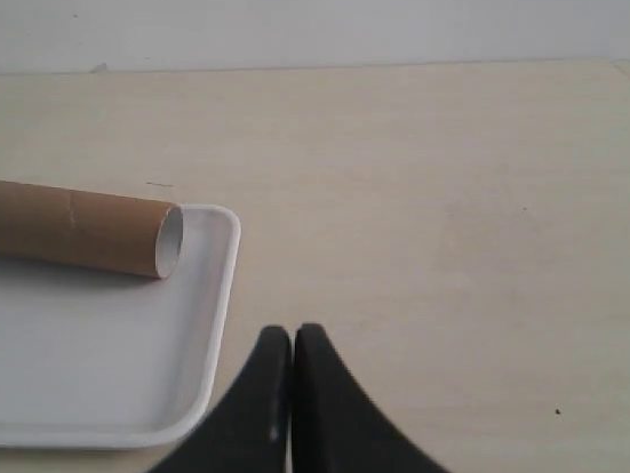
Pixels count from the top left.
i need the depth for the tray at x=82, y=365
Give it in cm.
32.1 centimetres.
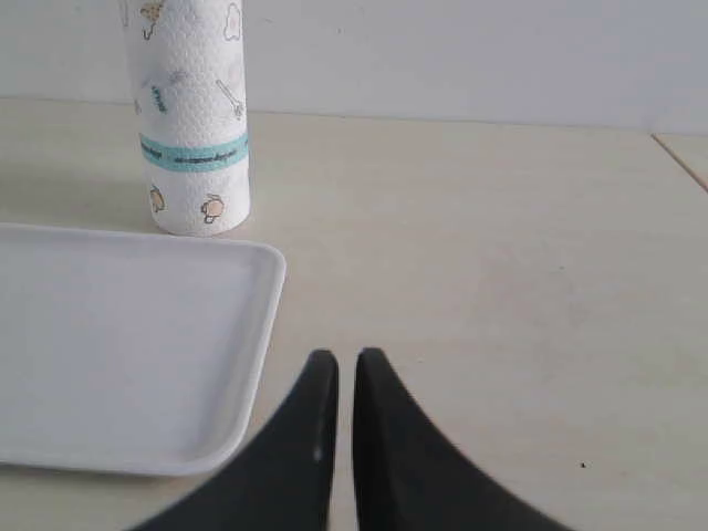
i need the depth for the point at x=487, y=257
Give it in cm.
44.3 centimetres.
